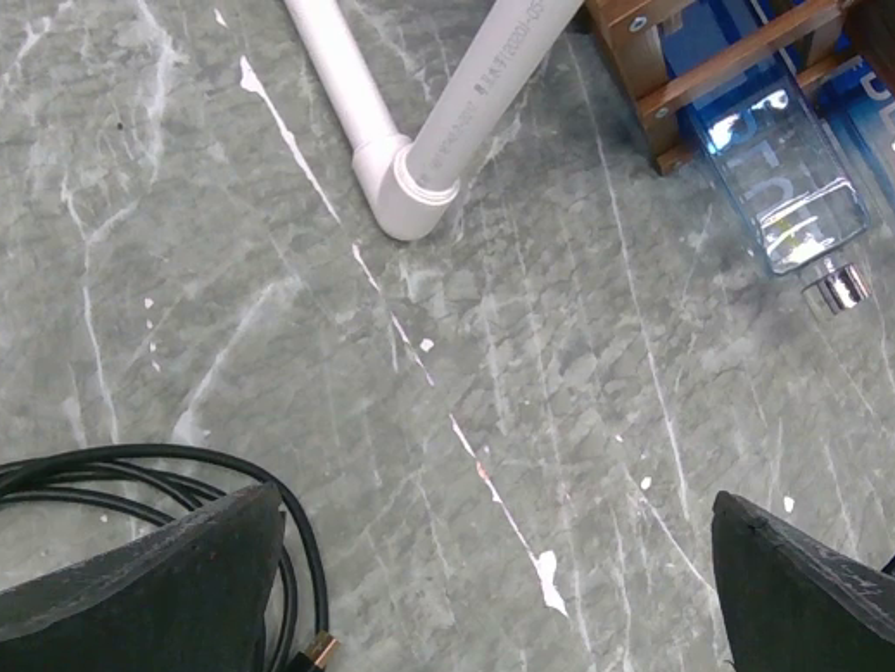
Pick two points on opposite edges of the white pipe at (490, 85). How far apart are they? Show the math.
Actual span ≈ 2.3 cm
Endpoints: (460, 65), (510, 99)
Span in pixels = √((510 − 460)² + (99 − 65)²) = 60 px
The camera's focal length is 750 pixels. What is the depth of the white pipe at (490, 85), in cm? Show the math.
Depth = focal length × actual span ÷ span in pixels = 750 × 2.3 ÷ 60 = 28.7 cm
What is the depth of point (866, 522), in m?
0.49
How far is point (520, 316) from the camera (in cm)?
41.1
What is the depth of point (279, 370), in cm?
34.2
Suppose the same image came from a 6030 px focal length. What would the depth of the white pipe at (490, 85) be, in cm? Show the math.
Depth = focal length × actual span ÷ span in pixels = 6030 × 2.3 ÷ 60 = 231.1 cm
